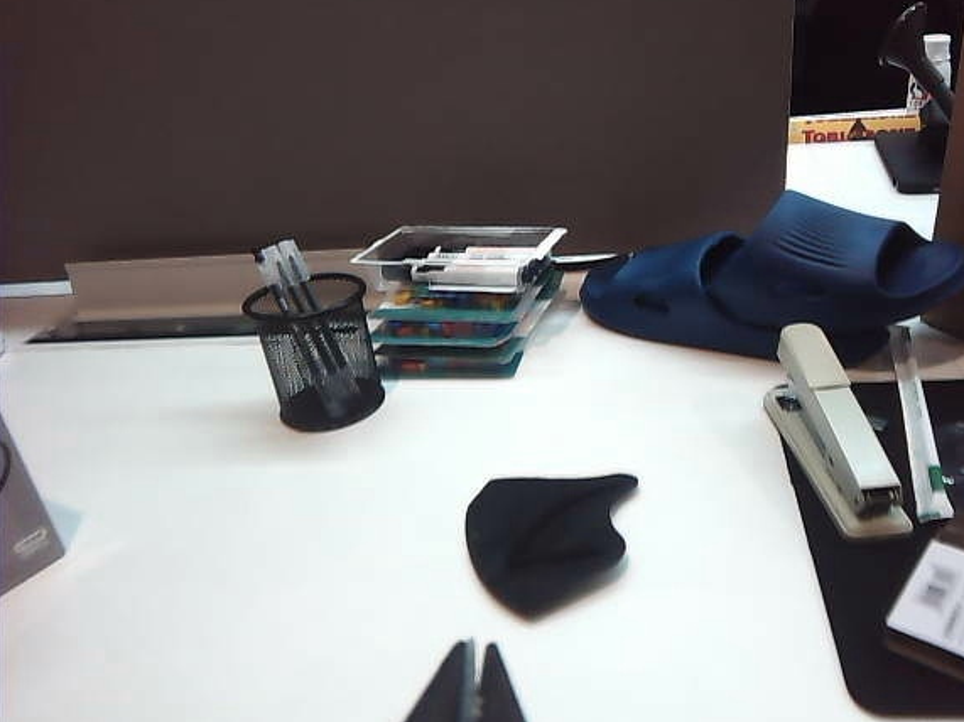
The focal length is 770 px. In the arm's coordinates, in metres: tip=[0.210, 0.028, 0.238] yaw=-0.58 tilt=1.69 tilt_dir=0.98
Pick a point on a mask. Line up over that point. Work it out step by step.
Mask: at (546, 542)
Going straight down, the gripper lands: below the image
Offset right in the image ≈ -0.021 m
Offset up in the image ≈ 0.289 m
Image right, in the arm's axes = (cos(yaw), sin(yaw)) = (cos(-0.58), sin(-0.58)) = (0.836, -0.548)
Image up, in the arm's axes = (-sin(yaw), cos(yaw)) = (0.548, 0.836)
Move = offset right × image right + offset up × image up = -0.021 × (0.836, -0.548) + 0.289 × (0.548, 0.836) = (0.141, 0.253) m
New position = tip + move = (0.210, 0.028) + (0.141, 0.253) = (0.351, 0.281) m
Length of the move = √(0.141² + 0.253²) = 0.290 m
Lined up before moving (within 0.02 m)? 0.290 ≥ 0.02, so no
